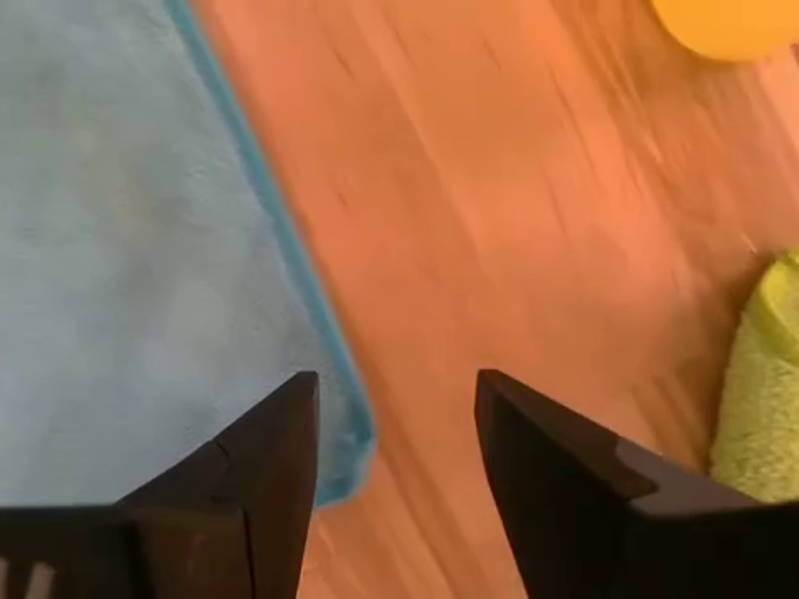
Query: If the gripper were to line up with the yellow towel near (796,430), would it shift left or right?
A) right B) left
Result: A) right
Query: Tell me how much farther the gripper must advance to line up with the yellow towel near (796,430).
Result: 1.0 cm.
